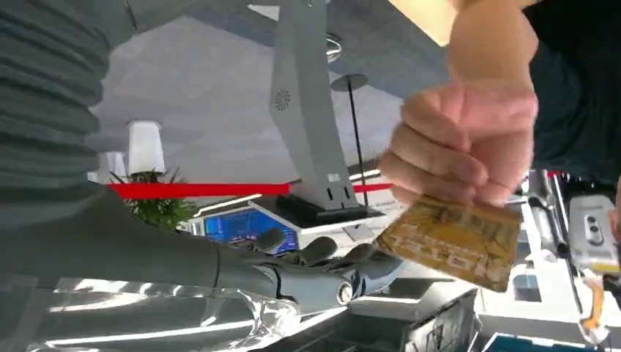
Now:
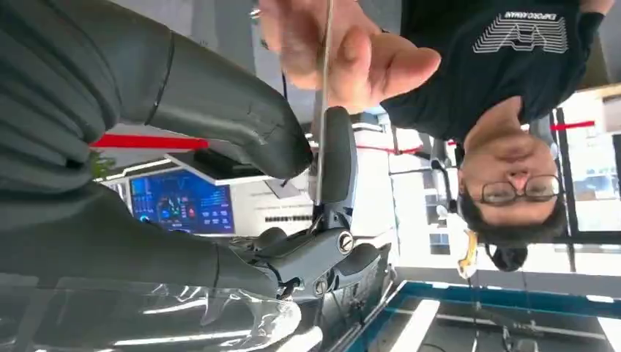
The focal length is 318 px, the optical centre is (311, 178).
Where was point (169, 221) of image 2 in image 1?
hidden
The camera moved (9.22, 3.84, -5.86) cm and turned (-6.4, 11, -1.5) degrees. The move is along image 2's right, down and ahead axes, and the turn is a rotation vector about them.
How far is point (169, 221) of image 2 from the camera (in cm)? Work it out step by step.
In image 1: hidden, so can't triangulate
Estimated depth ≈ 711.1 cm
